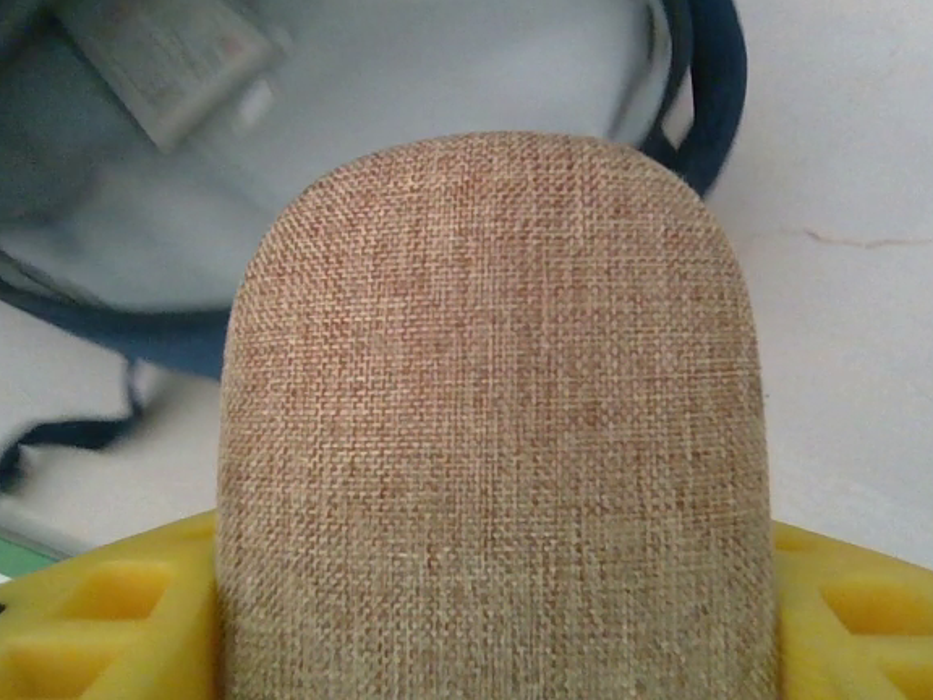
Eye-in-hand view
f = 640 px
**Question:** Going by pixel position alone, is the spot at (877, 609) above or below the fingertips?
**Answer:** The spot at (877, 609) appears below the fingertips in the photo.

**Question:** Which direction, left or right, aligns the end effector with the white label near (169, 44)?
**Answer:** Relative to the end effector, the white label near (169, 44) falls on the left.

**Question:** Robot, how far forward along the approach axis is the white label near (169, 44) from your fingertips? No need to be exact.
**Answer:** The fingertips would draw level with the white label near (169, 44) after a forward move of 0.25 meters.

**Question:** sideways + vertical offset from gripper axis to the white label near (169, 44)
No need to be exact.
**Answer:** In the end effector's frame, pointing the fingers straight at the white label near (169, 44) calls for a shift of 0.15 meters to the left and 0.05 meters up.

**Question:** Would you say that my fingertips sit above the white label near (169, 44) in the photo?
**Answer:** No.

